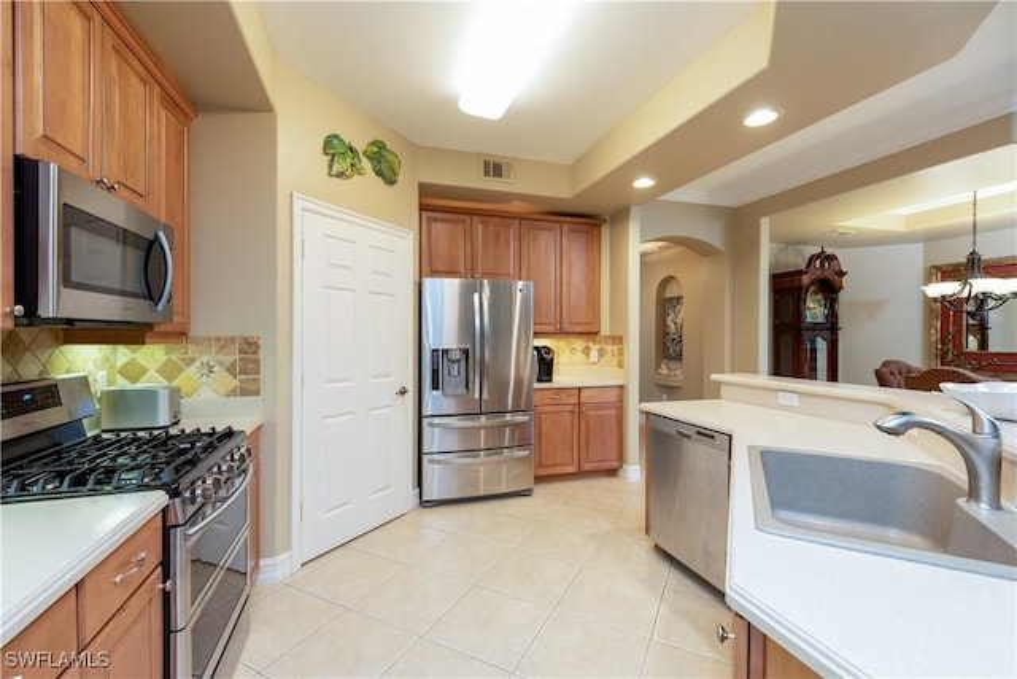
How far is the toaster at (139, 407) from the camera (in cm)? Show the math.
Edge pixels: (99, 408), (180, 406)
Actual span: about 36.0 cm
Span in the image = sqrt((180 - 99)^2 + (408 - 406)^2) = 81 px
Focal length: about 430 px
Distance = focal length * actual span / span in the image = 430 * 36.0 / 81 = 191.1 cm
